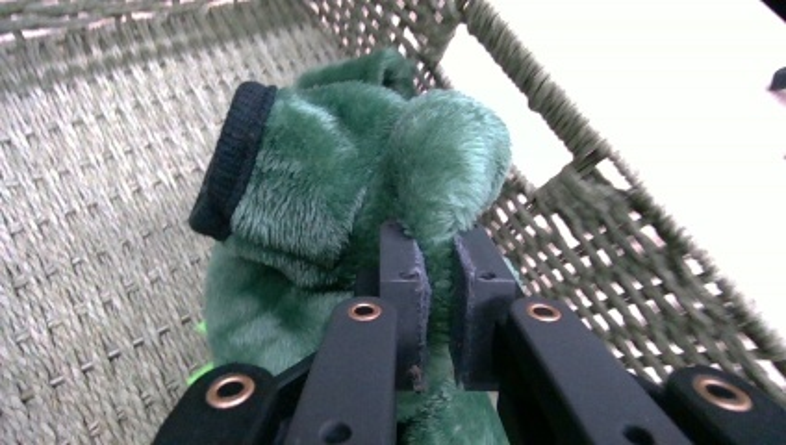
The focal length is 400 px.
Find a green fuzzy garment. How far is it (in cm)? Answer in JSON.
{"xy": [377, 152], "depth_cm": 12.1}
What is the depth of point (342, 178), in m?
0.117
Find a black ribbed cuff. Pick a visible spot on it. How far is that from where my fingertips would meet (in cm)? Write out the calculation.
Where the fingertips would meet: at (427, 249), depth ≈ 11.4 cm
Black ribbed cuff: at (227, 177), depth ≈ 11.3 cm
Ahead = object depth - fingertip depth = 11.3 - 11.4 = -0.1 cm
Right of the fingertips ≈ -5.6 cm
Down from the fingertips ≈ -2.0 cm
Straight-line distance = √(ahead² + right² + down²) = √((-0.1)² + (-5.6)² + (-2.0)²) = 5.9 cm
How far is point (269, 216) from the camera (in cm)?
11.4
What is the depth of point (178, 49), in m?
0.256
